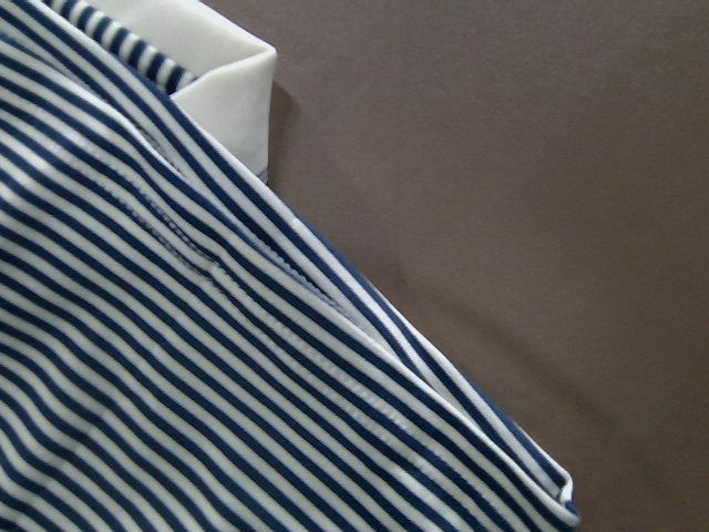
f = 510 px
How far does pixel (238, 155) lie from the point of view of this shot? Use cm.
14.9 cm.
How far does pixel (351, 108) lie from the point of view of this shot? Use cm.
16.4 cm.
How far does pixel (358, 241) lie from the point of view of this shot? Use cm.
16.1 cm.
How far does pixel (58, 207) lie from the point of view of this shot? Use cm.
14.8 cm.
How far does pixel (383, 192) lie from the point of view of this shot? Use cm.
16.3 cm.
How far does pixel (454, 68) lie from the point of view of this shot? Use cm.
16.6 cm.
